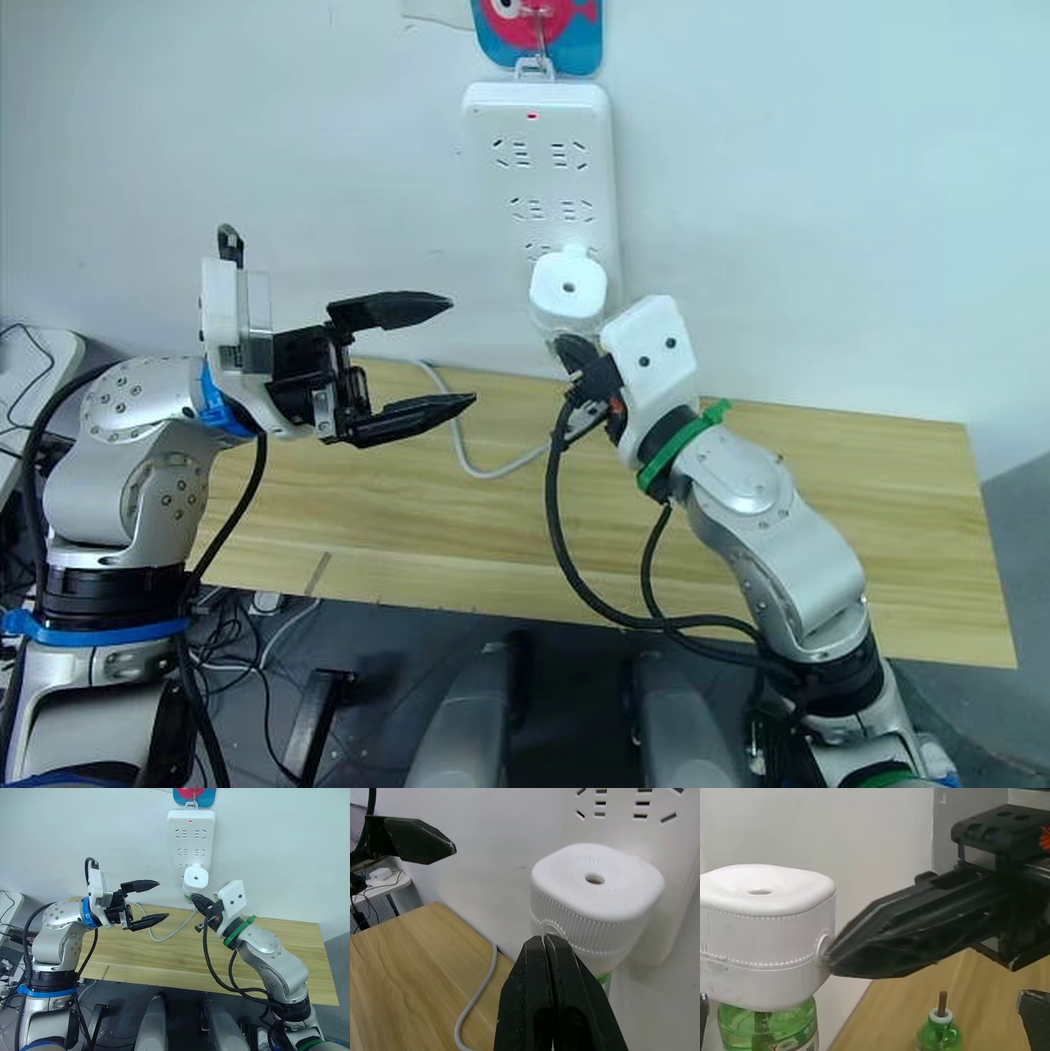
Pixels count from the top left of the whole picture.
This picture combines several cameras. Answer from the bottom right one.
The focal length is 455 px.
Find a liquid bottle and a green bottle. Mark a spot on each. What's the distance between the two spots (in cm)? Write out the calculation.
Liquid bottle: at (938, 1038), depth ≈ 41.3 cm
Green bottle: at (768, 1036), depth ≈ 18.6 cm
Gap across the image ≈ 13.0 cm
Depth gap = 41.3 - 18.6 = 22.7 cm
Straight-line distance = √(gap across the image² + depth gap²) = √(13.0² + 22.7²) = 26.2 cm
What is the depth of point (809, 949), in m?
0.159
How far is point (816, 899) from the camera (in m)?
0.156
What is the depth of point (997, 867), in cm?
17.4
